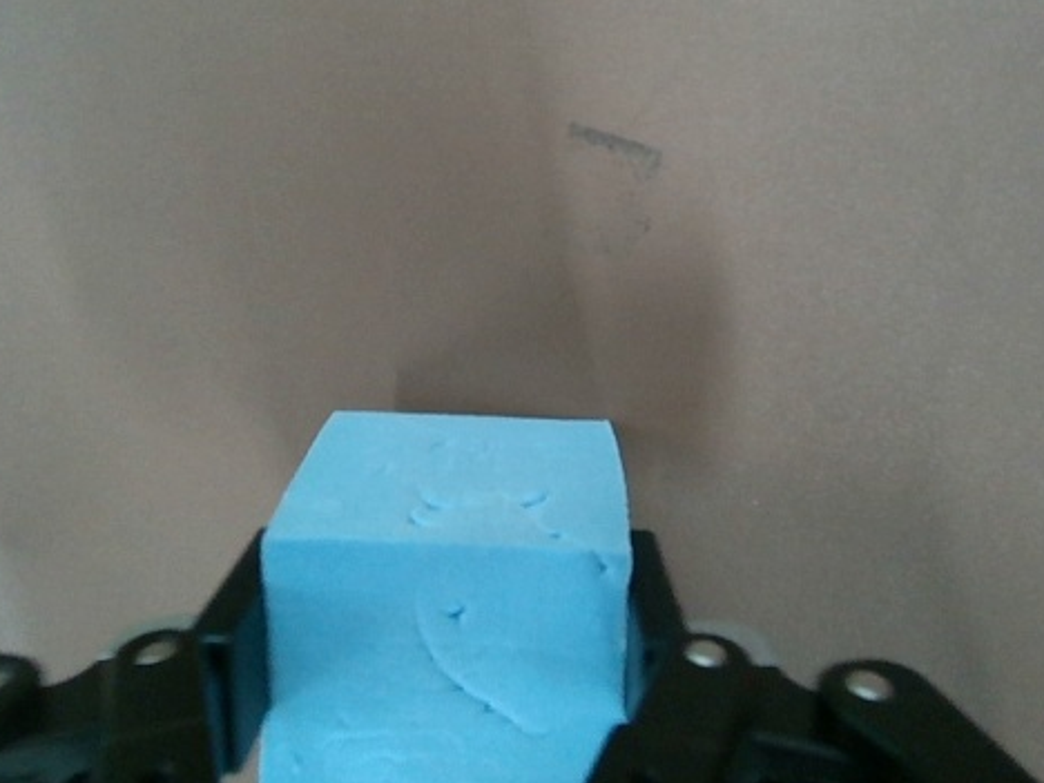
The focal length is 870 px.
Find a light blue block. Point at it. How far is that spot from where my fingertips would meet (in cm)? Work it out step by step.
Where the fingertips would meet: at (454, 604), depth: about 16.4 cm
Light blue block: at (449, 552), depth: about 13.2 cm
Forward = object depth - fingertip depth = 13.2 - 16.4 = -3.2 cm
Right of the fingertips: about 0.1 cm
Down from the fingertips: about -2.0 cm
Straight-line distance = sqrt(forward^2 + right^2 + down^2) = sqrt((-3.2)^2 + 0.1^2 + (-2.0)^2) = 3.8 cm
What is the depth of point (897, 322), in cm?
17.1
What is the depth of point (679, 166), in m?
0.176
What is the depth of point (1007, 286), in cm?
16.6
